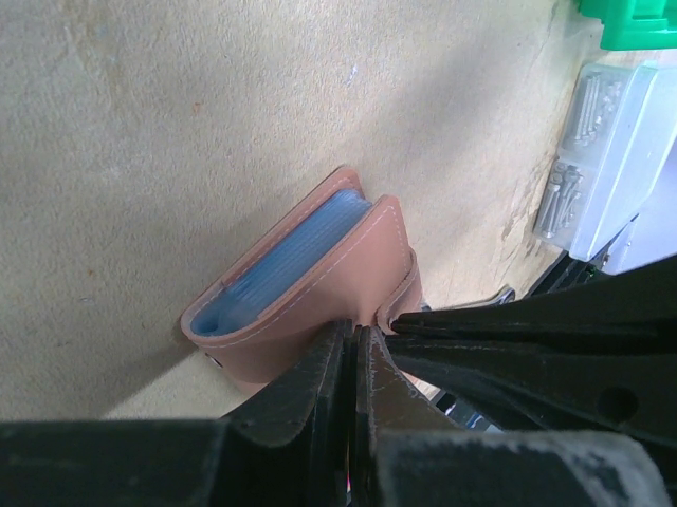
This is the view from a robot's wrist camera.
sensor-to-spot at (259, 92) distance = 4.9 inches.
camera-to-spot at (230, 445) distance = 1.4 inches.
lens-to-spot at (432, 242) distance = 9.0 inches.
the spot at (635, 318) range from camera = 4.1 inches.
